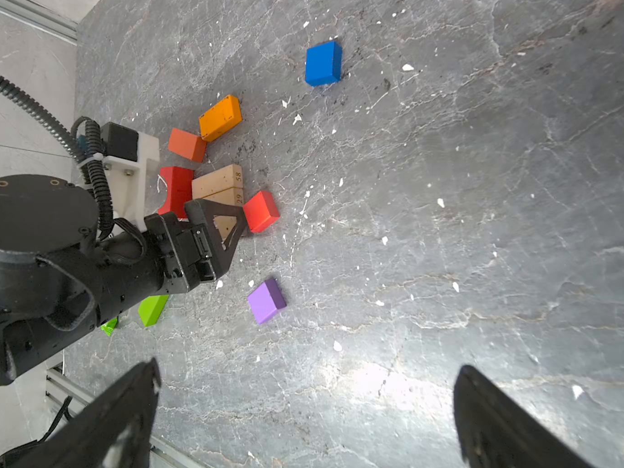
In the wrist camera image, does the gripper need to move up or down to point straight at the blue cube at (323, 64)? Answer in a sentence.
In image space, the end effector points at the blue cube at (323, 64) after moving up.
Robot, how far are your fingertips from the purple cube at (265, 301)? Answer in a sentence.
The distance from the fingertips to the purple cube at (265, 301) is 8.2 inches.
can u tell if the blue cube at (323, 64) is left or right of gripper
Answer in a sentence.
The lateral correction needed for the blue cube at (323, 64) is to the right.
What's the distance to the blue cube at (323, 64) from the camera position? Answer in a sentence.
The blue cube at (323, 64) has a depth from the camera of 10.8 inches.
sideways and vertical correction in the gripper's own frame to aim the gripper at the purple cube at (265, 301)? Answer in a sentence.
The alignment correction needed for the purple cube at (265, 301) in the gripper's frame is 1.4 inches left and 4.9 inches down.
